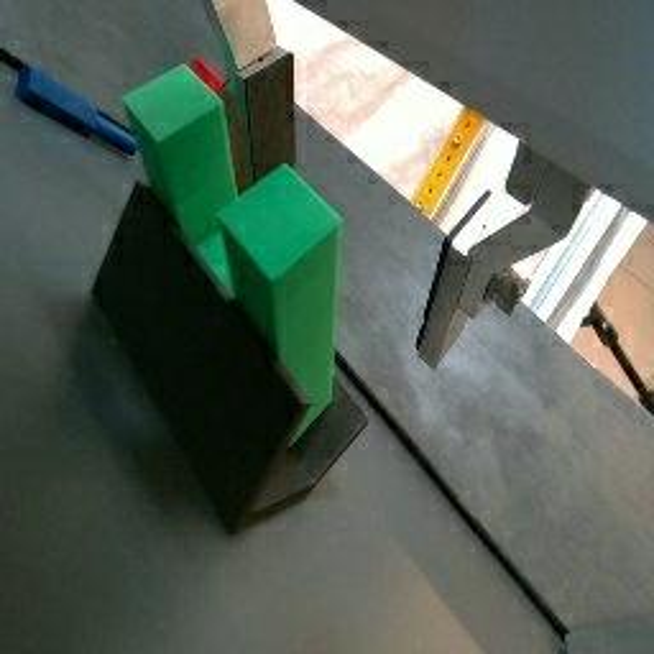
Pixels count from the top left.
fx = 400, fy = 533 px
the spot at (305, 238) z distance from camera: 5.1 inches
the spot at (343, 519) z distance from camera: 8.2 inches
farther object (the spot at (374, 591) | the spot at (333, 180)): the spot at (333, 180)
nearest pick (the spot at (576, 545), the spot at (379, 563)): the spot at (379, 563)
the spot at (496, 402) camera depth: 14.8 inches
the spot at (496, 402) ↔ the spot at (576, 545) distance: 4.1 inches
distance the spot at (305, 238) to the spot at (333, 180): 15.7 inches
